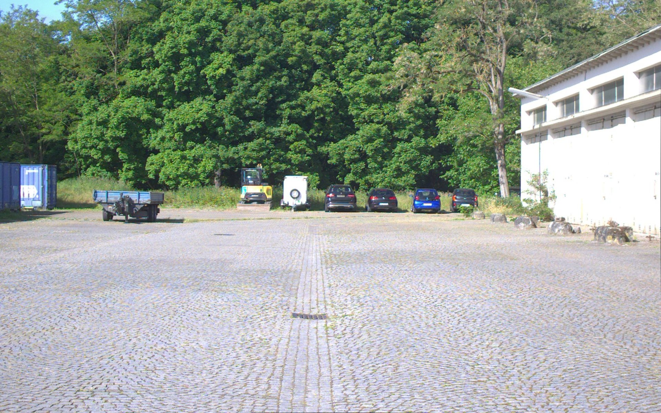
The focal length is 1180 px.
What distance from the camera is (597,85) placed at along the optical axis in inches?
1617

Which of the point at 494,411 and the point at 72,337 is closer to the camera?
the point at 494,411

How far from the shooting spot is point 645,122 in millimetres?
35263

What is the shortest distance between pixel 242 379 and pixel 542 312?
5621mm

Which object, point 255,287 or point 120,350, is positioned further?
point 255,287

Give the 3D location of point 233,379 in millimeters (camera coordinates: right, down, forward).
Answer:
(-775, 1436, 9631)

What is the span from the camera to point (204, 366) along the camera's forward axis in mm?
10450

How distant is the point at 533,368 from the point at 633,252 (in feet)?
54.2

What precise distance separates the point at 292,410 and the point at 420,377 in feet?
5.42

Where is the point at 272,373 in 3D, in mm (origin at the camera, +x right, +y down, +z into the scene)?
(-470, 1445, 10001)

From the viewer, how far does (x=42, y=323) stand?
1332cm

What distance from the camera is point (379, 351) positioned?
11.3m

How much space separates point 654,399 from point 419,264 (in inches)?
591

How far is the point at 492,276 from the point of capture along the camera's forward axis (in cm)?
1983

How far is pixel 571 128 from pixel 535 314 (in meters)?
32.9

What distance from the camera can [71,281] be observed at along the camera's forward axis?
19132 millimetres

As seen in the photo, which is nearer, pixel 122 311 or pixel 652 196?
pixel 122 311

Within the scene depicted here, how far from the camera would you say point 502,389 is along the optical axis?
9147mm

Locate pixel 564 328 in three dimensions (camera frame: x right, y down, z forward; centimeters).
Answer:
(252, 134, 1260)

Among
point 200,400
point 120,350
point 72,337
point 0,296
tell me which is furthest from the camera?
point 0,296

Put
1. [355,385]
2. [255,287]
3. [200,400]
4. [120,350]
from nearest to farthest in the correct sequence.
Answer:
[200,400], [355,385], [120,350], [255,287]

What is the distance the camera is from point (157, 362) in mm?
10472

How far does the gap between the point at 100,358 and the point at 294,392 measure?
2.36 metres
